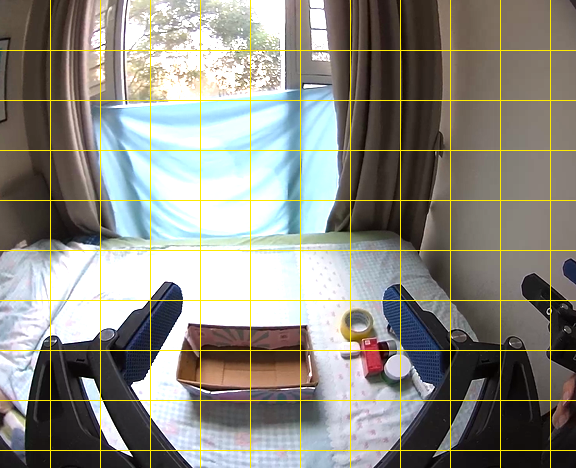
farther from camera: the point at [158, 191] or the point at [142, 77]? the point at [158, 191]
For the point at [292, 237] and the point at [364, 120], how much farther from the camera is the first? 0.244 meters
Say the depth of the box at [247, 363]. 0.572 meters
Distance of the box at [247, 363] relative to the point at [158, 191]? 1.010 meters
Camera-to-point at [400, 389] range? 0.475 meters
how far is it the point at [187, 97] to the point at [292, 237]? 0.846 meters
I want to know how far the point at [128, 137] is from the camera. 0.961 meters
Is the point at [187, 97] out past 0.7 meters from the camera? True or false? true
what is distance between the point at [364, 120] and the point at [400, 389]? 0.911 meters
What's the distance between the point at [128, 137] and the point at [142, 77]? 0.330 meters
